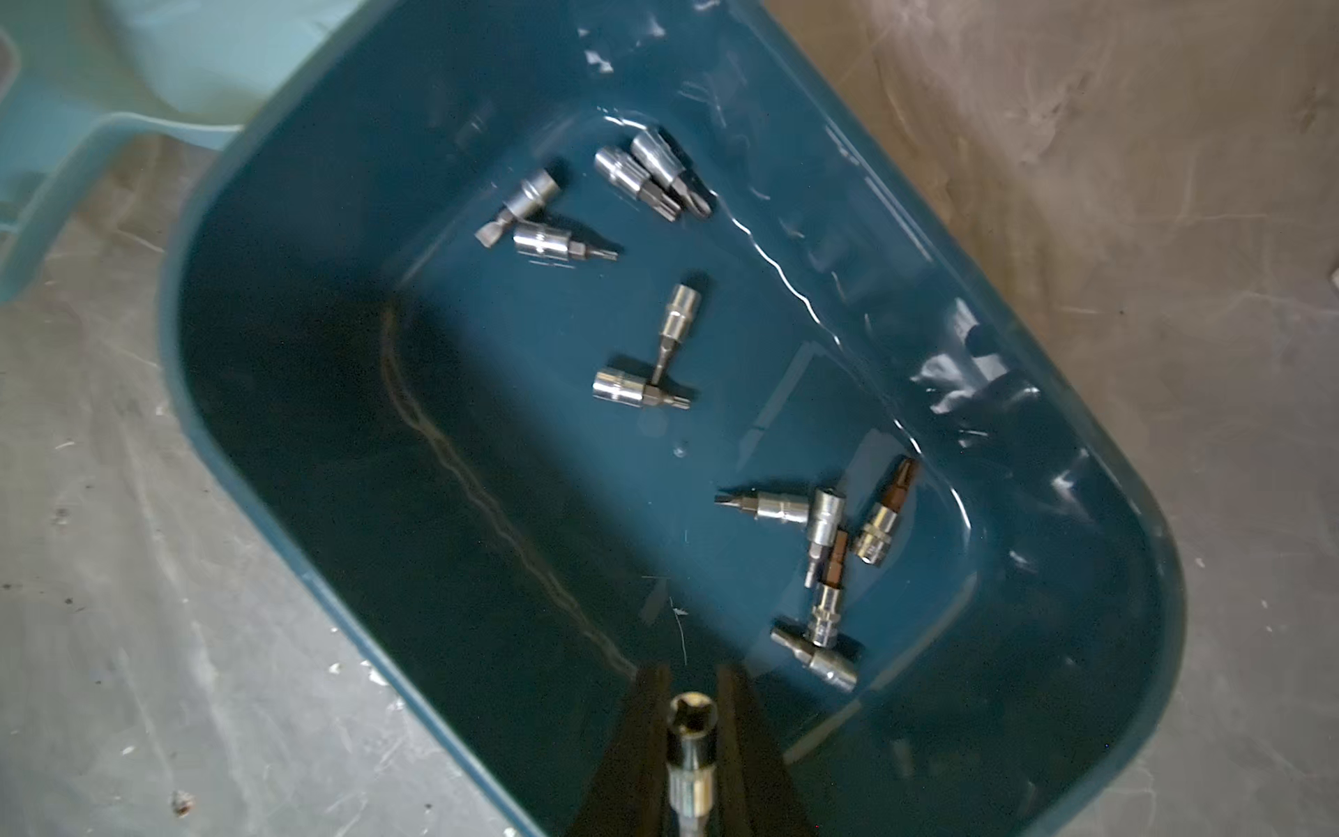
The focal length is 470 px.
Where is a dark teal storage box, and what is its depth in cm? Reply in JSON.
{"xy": [495, 518], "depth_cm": 18.0}
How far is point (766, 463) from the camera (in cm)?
17.5
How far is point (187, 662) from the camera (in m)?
0.189
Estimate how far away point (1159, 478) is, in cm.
17.7
